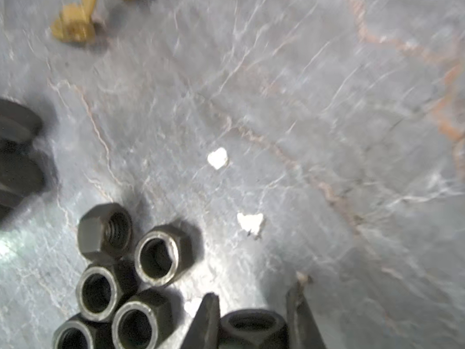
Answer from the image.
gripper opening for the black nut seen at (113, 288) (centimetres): 2.5
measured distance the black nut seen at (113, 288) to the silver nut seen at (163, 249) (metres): 0.024
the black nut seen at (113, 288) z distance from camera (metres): 0.123
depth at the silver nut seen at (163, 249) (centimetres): 13.3
